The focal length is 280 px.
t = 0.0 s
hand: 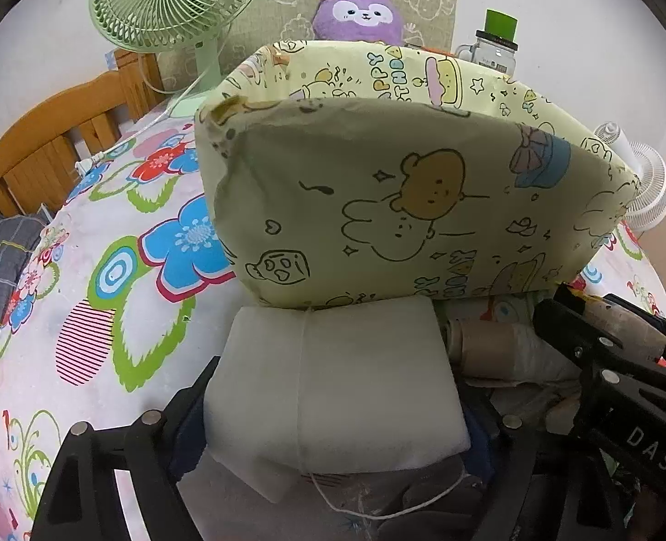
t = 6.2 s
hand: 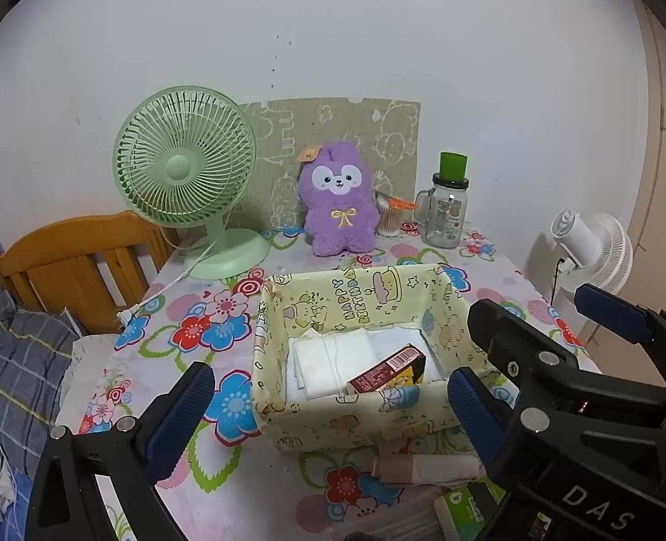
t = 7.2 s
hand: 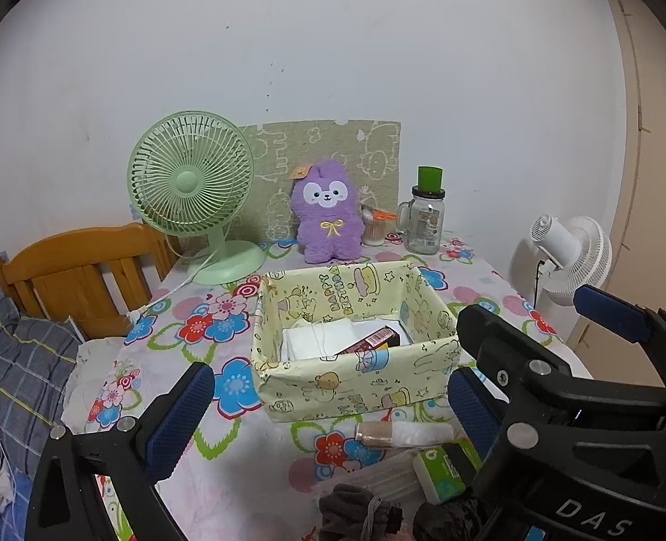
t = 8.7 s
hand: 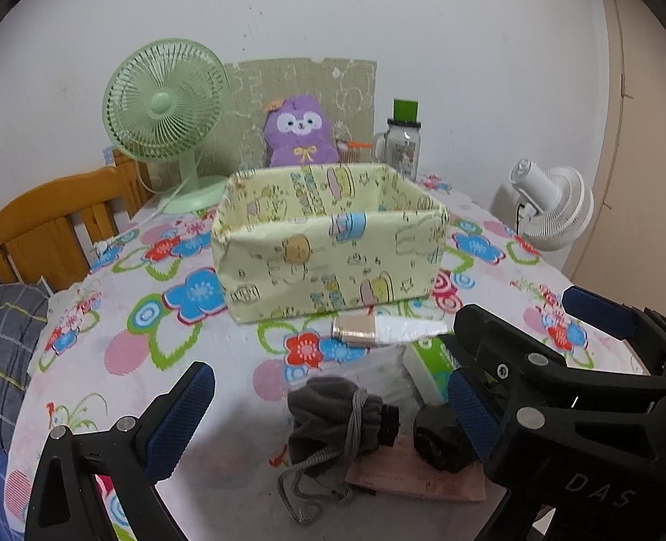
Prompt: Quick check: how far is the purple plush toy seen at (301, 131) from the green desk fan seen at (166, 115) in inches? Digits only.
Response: 10.5

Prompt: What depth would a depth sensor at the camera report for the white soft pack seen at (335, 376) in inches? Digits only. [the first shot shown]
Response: 3.4

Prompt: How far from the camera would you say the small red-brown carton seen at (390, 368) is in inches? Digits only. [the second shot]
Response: 9.3

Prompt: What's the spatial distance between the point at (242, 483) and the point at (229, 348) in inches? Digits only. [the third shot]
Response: 7.8

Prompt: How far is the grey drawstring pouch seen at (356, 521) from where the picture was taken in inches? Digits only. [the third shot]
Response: 5.7

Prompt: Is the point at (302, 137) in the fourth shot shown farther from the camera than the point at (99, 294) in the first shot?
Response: Yes

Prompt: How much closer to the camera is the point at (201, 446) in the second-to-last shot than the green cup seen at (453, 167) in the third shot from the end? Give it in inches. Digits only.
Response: 9.1

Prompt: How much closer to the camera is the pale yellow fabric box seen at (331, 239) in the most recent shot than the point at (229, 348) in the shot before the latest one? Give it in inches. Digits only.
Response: 6.2

